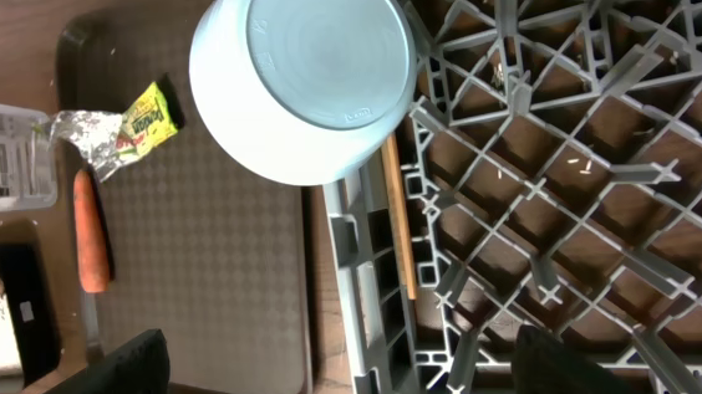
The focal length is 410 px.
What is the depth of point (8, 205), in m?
0.43
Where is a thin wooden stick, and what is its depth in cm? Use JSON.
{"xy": [401, 235], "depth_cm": 29.2}
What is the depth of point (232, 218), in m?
0.38
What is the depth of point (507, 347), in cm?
29.9
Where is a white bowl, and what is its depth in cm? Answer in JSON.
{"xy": [304, 56], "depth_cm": 18.0}
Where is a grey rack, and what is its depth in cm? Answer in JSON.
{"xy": [410, 369], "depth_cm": 30.5}
